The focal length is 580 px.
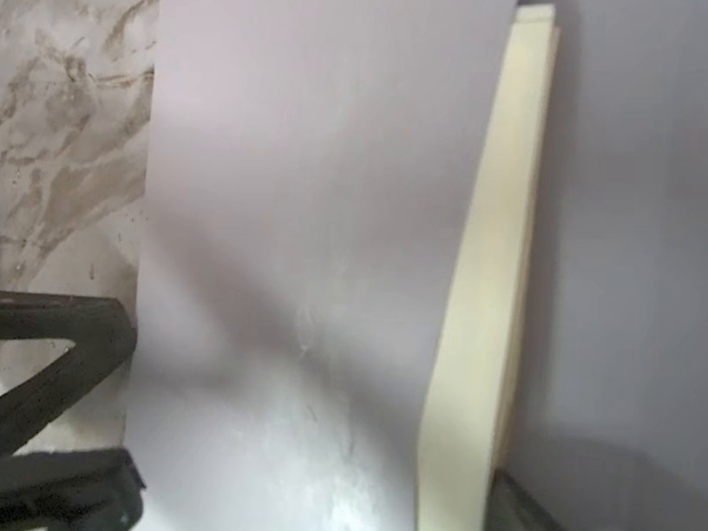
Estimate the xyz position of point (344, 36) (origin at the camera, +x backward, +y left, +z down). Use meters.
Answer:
(-0.115, 0.002, -0.043)

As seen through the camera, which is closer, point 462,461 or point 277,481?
point 462,461

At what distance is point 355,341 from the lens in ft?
0.393

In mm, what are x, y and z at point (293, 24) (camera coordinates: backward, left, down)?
(-120, 13, -48)

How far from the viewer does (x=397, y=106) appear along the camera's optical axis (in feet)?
0.364

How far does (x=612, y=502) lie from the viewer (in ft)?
0.334

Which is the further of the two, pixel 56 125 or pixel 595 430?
pixel 56 125

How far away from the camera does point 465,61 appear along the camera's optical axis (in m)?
0.104

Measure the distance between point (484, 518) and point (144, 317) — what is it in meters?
0.090

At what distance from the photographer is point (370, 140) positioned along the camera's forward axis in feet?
0.375

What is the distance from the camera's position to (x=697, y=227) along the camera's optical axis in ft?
0.304

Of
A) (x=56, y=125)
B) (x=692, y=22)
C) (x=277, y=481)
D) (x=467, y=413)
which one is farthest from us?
(x=56, y=125)

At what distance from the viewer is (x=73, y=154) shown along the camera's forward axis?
0.529ft

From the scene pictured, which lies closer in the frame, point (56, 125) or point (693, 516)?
point (693, 516)

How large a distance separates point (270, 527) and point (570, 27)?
0.355ft

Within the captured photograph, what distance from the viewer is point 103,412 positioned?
0.527 ft

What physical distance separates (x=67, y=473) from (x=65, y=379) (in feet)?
0.179

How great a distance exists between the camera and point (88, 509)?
0.107 metres

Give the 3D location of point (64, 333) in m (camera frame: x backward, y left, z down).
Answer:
(-0.141, 0.073, 0.016)

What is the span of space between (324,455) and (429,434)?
2.4 centimetres

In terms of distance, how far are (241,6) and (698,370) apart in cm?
10.4

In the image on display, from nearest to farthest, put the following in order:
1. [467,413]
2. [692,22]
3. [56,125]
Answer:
[692,22] < [467,413] < [56,125]
